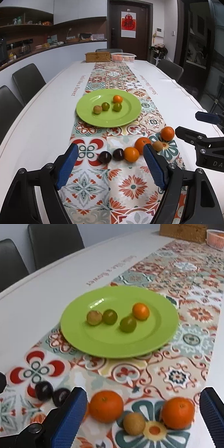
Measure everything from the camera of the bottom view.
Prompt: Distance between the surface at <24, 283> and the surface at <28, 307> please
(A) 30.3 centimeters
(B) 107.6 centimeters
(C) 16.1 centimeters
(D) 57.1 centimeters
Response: C

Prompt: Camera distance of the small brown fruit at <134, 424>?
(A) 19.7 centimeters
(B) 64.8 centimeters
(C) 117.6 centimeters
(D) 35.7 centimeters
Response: A

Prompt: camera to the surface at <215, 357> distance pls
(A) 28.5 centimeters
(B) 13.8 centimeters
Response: A

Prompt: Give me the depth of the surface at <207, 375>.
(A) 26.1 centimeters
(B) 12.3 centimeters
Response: A

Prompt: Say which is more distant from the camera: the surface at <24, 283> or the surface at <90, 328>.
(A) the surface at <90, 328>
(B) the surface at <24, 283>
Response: B

